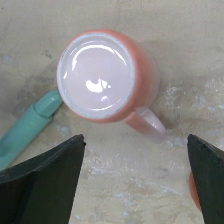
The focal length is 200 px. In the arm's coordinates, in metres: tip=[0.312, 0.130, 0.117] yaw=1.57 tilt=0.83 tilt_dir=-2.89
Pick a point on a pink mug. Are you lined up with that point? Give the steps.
Pink mug: at (98, 75)
Where the gripper would land if lowered vertically: (151, 138)
Offset right in the picture ≈ -0.034 m
Offset up in the picture ≈ 0.058 m
Picture right, in the arm's axes = (cos(yaw), sin(yaw)) = (cos(1.57), sin(1.57)) = (0.001, 1.000)
Picture up, in the arm's axes = (-sin(yaw), cos(yaw)) = (-1.000, 0.001)
Move = offset right · picture right + offset up · picture up = -0.034 · (0.001, 1.000) + 0.058 · (-1.000, 0.001) = (-0.058, -0.034) m
New position = tip + move = (0.312, 0.130) + (-0.058, -0.034) = (0.254, 0.096) m
Length of the move = √((-0.058)² + (-0.034)²) = 0.067 m
Lined up (within 0.02 m)? 0.067 ≥ 0.02, so no
